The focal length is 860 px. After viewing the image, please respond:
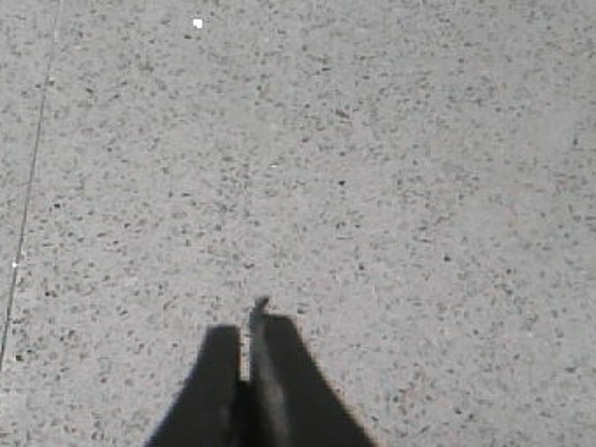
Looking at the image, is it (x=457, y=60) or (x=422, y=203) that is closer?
(x=422, y=203)

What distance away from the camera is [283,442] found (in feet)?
0.280

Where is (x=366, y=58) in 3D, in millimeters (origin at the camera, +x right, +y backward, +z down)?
(29, -365, -70)

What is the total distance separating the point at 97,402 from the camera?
0.285 metres

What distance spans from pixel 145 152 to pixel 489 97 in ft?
0.461

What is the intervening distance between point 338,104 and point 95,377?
0.472ft

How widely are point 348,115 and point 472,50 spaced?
0.208ft

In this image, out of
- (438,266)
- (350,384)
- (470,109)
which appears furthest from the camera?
(470,109)

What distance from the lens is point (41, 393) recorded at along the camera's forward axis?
11.25 inches

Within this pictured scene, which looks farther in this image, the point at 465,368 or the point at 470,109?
the point at 470,109

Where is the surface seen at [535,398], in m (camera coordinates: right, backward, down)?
(0.075, -0.288, 0.055)

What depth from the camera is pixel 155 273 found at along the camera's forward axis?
309 mm

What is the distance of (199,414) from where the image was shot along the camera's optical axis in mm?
90

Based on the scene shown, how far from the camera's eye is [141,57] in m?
0.365

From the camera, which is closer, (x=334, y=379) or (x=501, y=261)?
(x=334, y=379)

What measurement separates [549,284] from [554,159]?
5.4cm

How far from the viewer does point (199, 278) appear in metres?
0.309

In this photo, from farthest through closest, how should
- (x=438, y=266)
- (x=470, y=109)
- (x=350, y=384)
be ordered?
(x=470, y=109)
(x=438, y=266)
(x=350, y=384)

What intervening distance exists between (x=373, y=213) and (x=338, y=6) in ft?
0.360

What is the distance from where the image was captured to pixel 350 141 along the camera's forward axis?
34.2 centimetres

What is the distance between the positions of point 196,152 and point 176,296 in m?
0.063

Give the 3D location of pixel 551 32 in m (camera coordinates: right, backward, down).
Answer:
(0.108, -0.373, -0.082)

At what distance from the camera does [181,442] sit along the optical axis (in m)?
0.085
